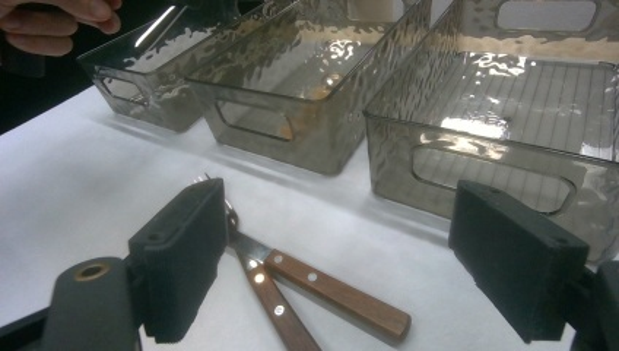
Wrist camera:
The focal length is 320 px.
Of the spot at pixel (368, 56) and the spot at pixel (374, 296), the one with the larger depth is the spot at pixel (368, 56).
Out of the spot at pixel (193, 179) and the spot at pixel (59, 173), the one further from the camera is the spot at pixel (59, 173).
For the spot at pixel (205, 130) versus the spot at pixel (151, 60), closer to the camera is the spot at pixel (205, 130).
Judging by eye, the spot at pixel (130, 129) is 39.3 cm from the camera.
The straight-line distance between the spot at pixel (130, 129) and the spot at pixel (59, 173) is 8.9 cm.
